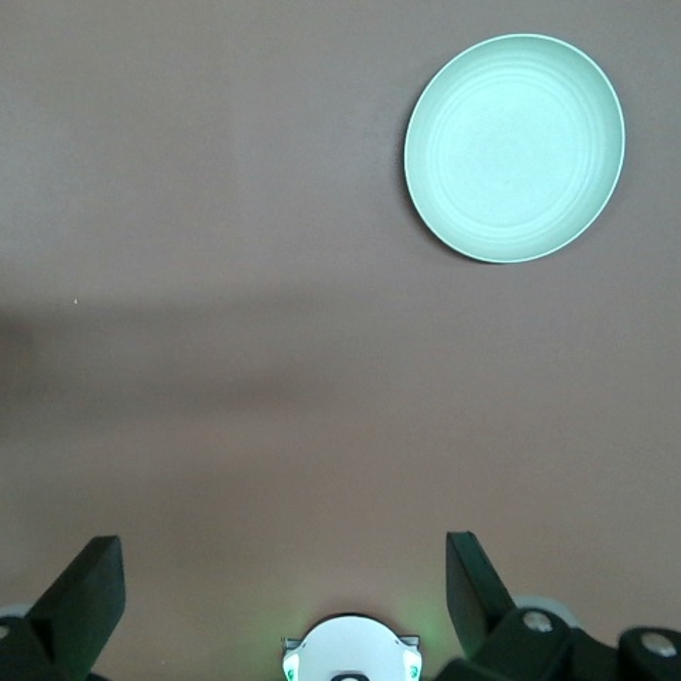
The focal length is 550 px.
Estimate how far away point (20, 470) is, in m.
0.697
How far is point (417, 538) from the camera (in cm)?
69.5
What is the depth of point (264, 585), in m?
0.721
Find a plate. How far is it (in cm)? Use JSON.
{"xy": [514, 152], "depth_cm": 57.4}
